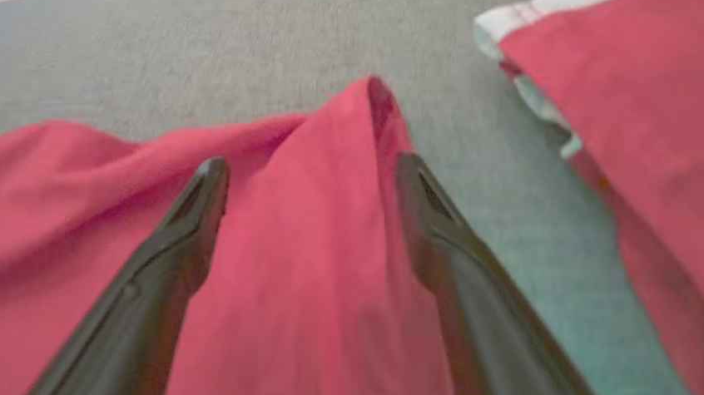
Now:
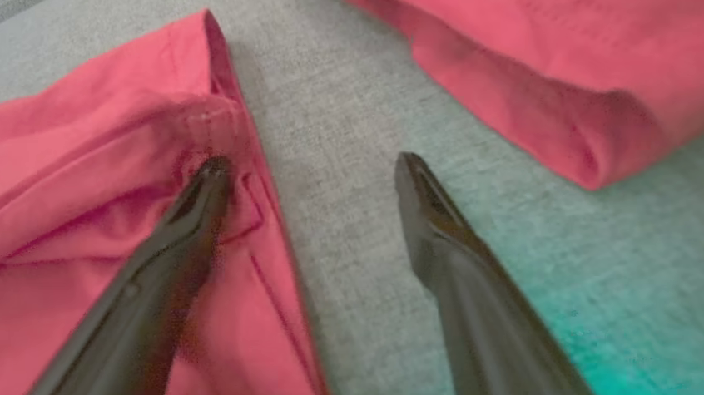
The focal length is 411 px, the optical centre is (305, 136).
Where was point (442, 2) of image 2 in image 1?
[693, 251]
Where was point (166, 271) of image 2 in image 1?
on the gripper
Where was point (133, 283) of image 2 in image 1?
on the gripper
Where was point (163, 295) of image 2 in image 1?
on the gripper
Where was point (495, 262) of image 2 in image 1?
on the gripper
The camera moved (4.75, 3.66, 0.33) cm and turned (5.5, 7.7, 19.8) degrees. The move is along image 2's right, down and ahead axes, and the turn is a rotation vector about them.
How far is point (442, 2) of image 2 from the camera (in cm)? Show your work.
Match in image 1: (693, 251)
Lens distortion: too large to triangulate
Depth: about 9.5 cm
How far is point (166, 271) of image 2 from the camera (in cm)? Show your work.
Match in image 1: it moves with the camera, so can't triangulate
Depth: about 7.7 cm
